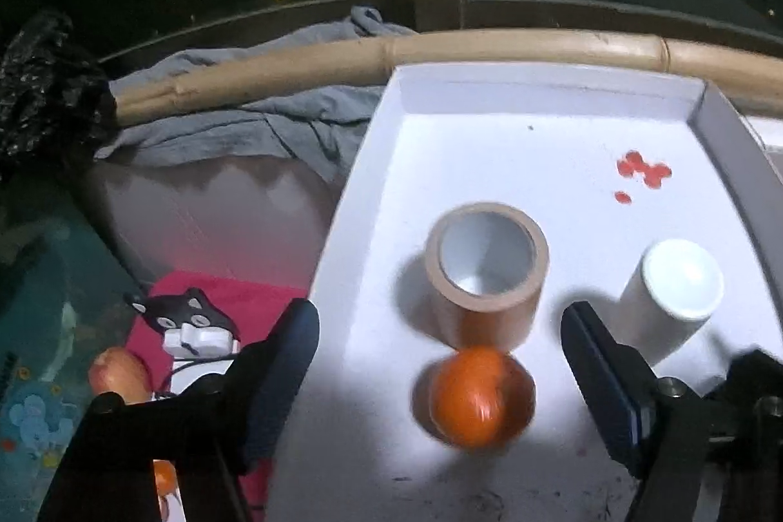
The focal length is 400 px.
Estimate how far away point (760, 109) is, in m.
0.282
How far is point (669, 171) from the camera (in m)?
0.242
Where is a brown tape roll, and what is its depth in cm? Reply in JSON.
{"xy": [488, 256], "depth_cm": 17.9}
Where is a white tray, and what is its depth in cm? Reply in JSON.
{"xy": [380, 515], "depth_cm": 12.5}
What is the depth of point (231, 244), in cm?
43.2
